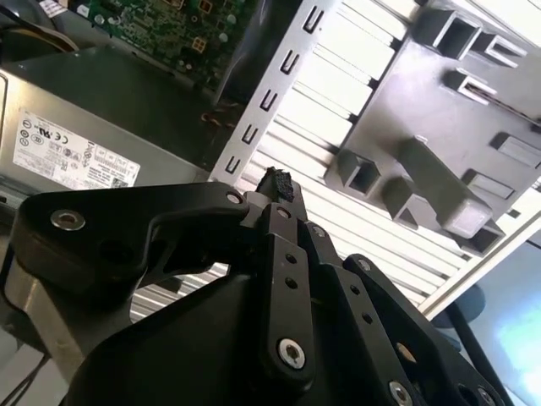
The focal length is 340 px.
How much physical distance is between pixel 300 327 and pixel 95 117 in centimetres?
19.4

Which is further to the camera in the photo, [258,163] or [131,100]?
[258,163]

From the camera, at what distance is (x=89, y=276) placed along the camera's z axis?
0.063 metres

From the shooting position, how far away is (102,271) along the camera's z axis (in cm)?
6.4

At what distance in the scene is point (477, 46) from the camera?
11.76 inches

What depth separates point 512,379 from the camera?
194.0 centimetres

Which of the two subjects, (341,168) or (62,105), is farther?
(341,168)

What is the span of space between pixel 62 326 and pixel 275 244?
0.173 ft

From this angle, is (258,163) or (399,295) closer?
(399,295)

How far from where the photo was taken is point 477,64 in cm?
31.4

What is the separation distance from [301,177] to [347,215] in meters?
0.079

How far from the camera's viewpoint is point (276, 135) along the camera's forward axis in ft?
1.205

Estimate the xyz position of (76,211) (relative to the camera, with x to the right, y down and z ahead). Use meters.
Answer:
(-0.043, 0.002, 0.074)

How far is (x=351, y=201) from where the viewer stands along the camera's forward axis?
0.406 metres

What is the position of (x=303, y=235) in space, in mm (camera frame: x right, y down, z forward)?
(12, 12, 120)

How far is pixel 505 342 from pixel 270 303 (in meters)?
2.256

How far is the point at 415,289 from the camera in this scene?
48.0 centimetres

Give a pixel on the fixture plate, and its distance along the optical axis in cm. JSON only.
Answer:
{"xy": [405, 92], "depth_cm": 33.4}
